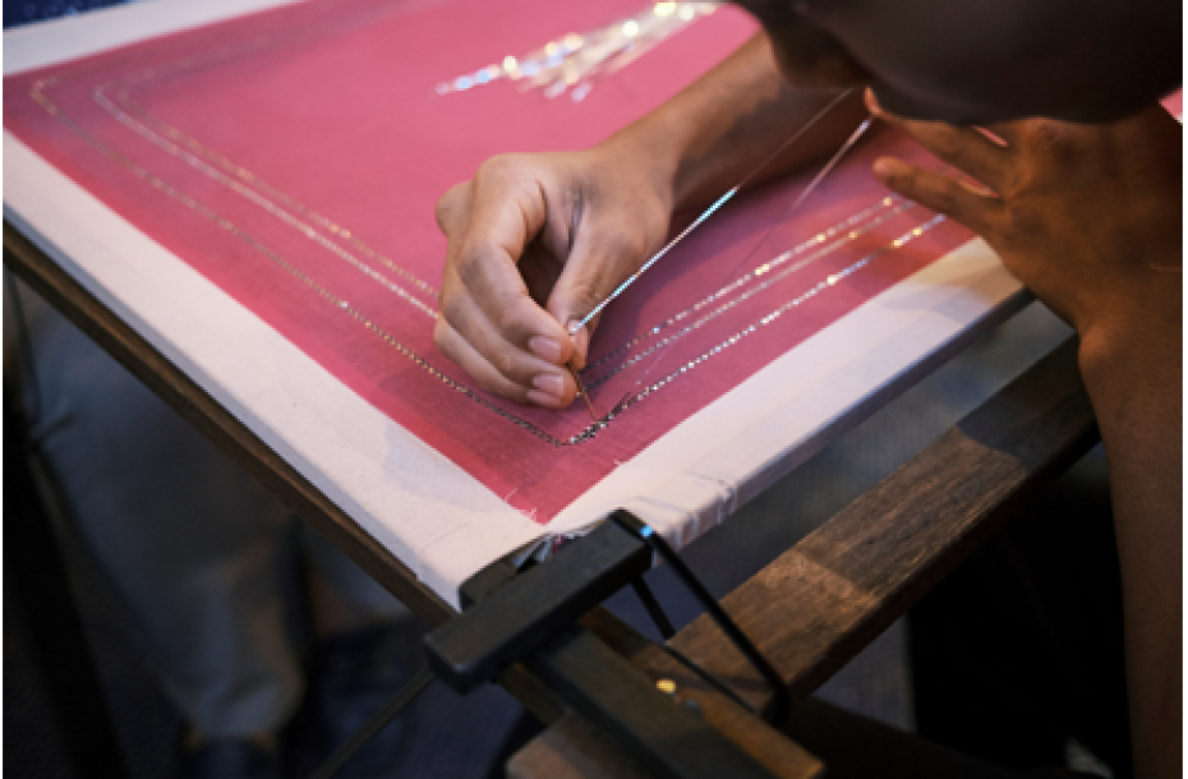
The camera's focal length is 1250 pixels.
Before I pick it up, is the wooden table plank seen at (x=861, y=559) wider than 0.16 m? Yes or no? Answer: No
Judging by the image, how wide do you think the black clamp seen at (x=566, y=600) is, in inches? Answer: My estimate is 1.8 in.
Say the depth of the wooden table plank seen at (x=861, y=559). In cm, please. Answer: 81.4 cm from the camera.
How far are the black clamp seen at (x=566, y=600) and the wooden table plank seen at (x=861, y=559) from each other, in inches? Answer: Estimated: 8.1 in.
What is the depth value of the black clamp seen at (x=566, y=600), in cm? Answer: About 73.4 cm.
